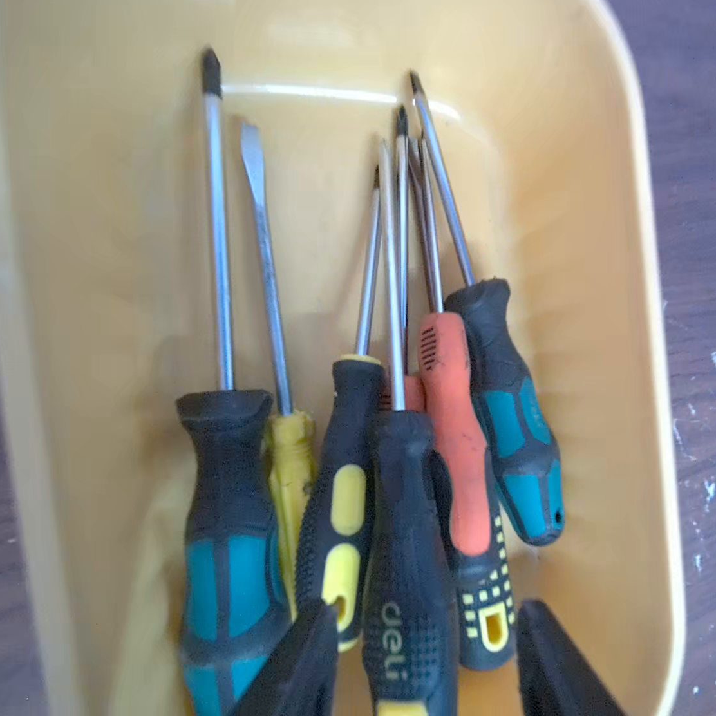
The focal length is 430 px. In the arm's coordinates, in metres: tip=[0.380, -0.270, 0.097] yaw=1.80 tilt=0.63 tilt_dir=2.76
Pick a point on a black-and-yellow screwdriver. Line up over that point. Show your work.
Black-and-yellow screwdriver: at (337, 529)
Going straight down, the gripper lands at: (389, 565)
Gap right in the picture ≈ -0.010 m
Gap up in the picture ≈ 0.005 m
Picture right, in the arm's axes = (cos(yaw), sin(yaw)) = (cos(1.80), sin(1.80)) = (-0.227, 0.974)
Picture up, in the arm's axes = (-sin(yaw), cos(yaw)) = (-0.974, -0.227)
Move = gap right × picture right + gap up × picture up = -0.010 × (-0.227, 0.974) + 0.005 × (-0.974, -0.227) = (-0.003, -0.011) m
Target = tip + move = (0.380, -0.270) + (-0.003, -0.011) = (0.377, -0.281) m
Distance to move = √((-0.003)² + (-0.011)²) = 0.011 m
Lined up to begin with (within 0.02 m)? 0.011 < 0.02, so yes
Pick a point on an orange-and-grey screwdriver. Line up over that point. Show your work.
Orange-and-grey screwdriver: at (474, 524)
Going straight down, the gripper lands at: (389, 565)
Gap right in the picture ≈ 0.029 m
Gap up in the picture ≈ 0.005 m
Picture right, in the arm's axes = (cos(yaw), sin(yaw)) = (cos(1.80), sin(1.80)) = (-0.227, 0.974)
Picture up, in the arm's axes = (-sin(yaw), cos(yaw)) = (-0.974, -0.227)
Move = gap right × picture right + gap up × picture up = 0.029 × (-0.227, 0.974) + 0.005 × (-0.974, -0.227) = (-0.011, 0.027) m
Target = tip + move = (0.380, -0.270) + (-0.011, 0.027) = (0.369, -0.243) m
Distance to move = √((-0.011)² + 0.027²) = 0.029 m
Lined up to begin with (within 0.02 m)? 0.029 ≥ 0.02, so no
